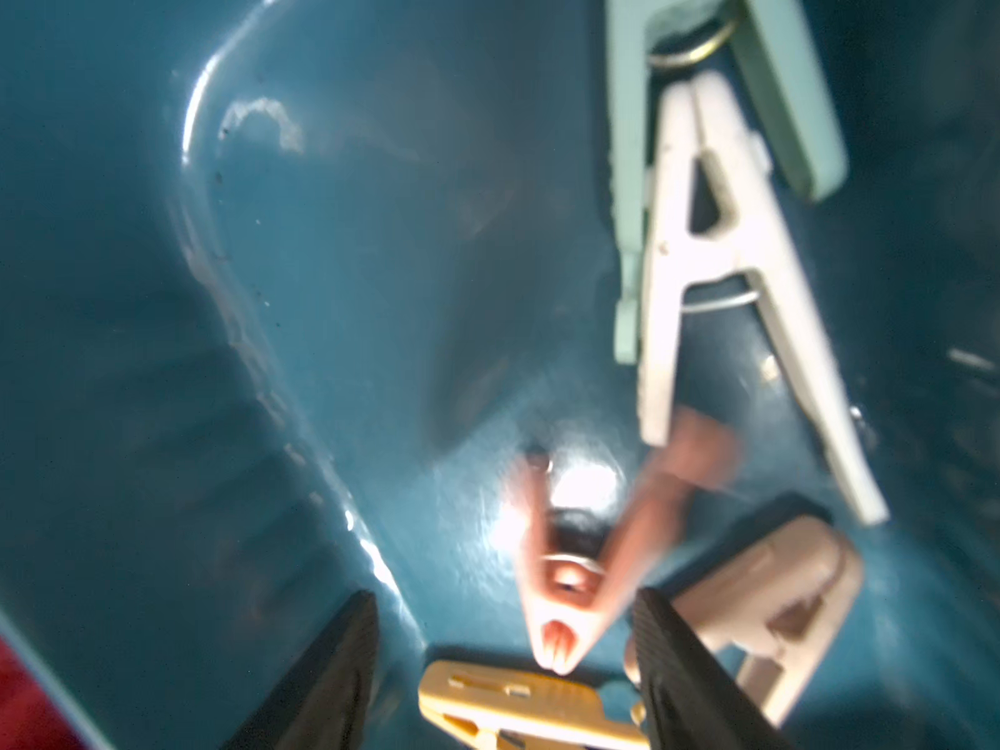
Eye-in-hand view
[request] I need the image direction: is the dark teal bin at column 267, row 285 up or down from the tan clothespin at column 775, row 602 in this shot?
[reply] up
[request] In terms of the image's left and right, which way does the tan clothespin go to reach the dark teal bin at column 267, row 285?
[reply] left
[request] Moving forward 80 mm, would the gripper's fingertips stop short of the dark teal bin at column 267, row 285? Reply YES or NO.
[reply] NO
